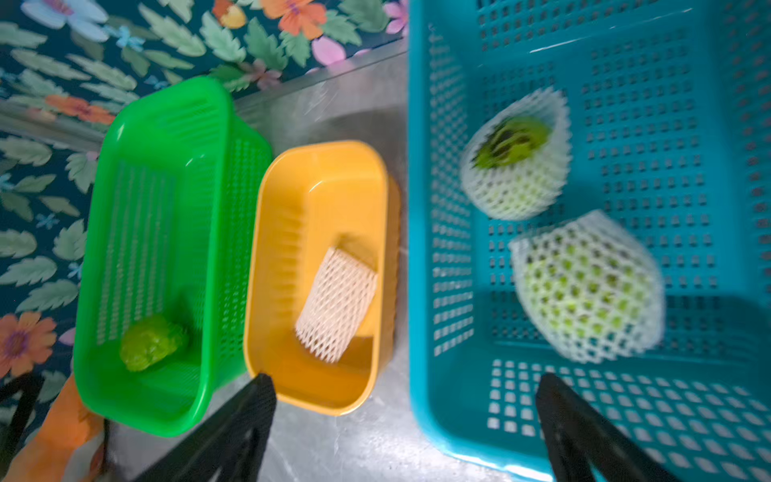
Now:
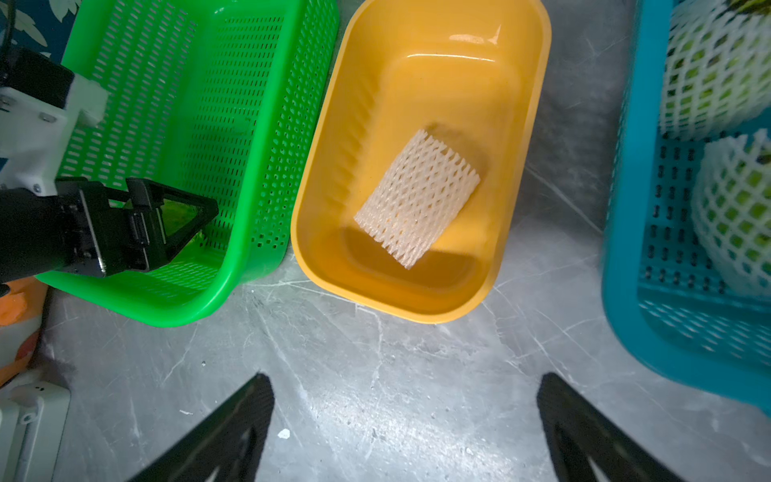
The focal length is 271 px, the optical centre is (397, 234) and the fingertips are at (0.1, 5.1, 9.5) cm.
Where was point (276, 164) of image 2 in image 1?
[233, 285]
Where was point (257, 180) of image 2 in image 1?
[214, 306]
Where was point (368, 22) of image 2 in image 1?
[275, 178]
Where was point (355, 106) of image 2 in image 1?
[282, 235]
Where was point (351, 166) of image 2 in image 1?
[291, 278]
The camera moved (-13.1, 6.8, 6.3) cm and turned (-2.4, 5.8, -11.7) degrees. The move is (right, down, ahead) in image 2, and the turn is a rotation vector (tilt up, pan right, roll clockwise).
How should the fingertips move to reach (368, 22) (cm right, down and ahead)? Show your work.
In image 1: (275, 178)
Lens distortion: small
Without the rotation = (275, 178) rotated by (2.4, -5.8, 11.7) degrees = (255, 135)
Shift in x = 255 - 368 = -113 px
Pixels from centre = 255 - 397 = -142 px
Depth = (focal length · move right - pixels from centre · move ahead) / shift = (271 · (-13.1) - (-142) · 6.3) / (-113) = (-3550.1 - (-894.6)) / (-113) = -2655.5 / (-113) = 23.5 cm
Right of the camera ≈ -2.6 cm
Down from the camera ≈ -17.2 cm
From the fingertips = (right, down, depth) - fingertips = (-2.6, -17.2, 23.5) - (0.1, 5.1, 9.5) = (-2.7, -22.3, 14.0) cm
Between the fingers? no
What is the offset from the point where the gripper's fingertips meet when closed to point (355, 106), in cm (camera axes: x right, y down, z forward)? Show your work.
In image 1: (282, 235)
Lens distortion: small
Without the rotation = (282, 235) rotated by (2.4, -5.8, 11.7) degrees = (251, 196)
Shift in x = 251 - 355 = -104 px
Pixels from centre = 251 - 397 = -146 px
Depth = (focal length · move right - pixels from centre · move ahead) / shift = (271 · (-13.1) - (-146) · 6.3) / (-104) = (-3550.1 - (-919.8)) / (-104) = -2630.3 / (-104) = 25.3 cm
Right of the camera ≈ -3.9 cm
Down from the camera ≈ -11.2 cm
From the fingertips = (right, down, depth) - fingertips = (-3.9, -11.2, 25.3) - (0.1, 5.1, 9.5) = (-4.0, -16.3, 15.8) cm
Between the fingers? no
